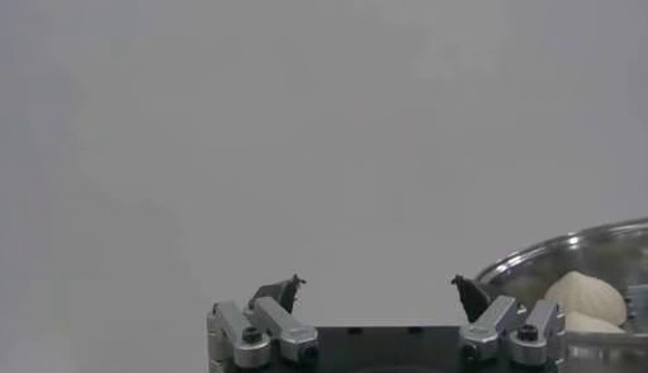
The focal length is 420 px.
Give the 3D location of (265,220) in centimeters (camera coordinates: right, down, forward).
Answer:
(-9.2, 5.4, 67.9)

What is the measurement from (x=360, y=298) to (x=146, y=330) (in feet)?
1.163

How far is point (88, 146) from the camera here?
687 mm

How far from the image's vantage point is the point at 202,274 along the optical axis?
27.17 inches

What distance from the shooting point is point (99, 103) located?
682 millimetres

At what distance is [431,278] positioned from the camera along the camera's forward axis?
666mm

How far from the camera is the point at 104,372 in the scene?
2.326 feet

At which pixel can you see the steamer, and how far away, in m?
[620,236], 0.420 m

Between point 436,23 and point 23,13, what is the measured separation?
2.101 ft

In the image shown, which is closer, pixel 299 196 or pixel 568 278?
pixel 568 278

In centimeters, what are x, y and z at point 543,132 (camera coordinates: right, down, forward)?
(35.0, -8.6, 63.9)

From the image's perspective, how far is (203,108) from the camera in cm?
67.4

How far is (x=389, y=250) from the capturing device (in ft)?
2.193

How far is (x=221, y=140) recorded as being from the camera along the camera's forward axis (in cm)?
67.6

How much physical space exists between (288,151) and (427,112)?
23.0cm

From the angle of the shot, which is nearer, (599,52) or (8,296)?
(599,52)

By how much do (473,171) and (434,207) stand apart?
8.4 centimetres

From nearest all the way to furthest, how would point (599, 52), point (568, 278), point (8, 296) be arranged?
1. point (568, 278)
2. point (599, 52)
3. point (8, 296)
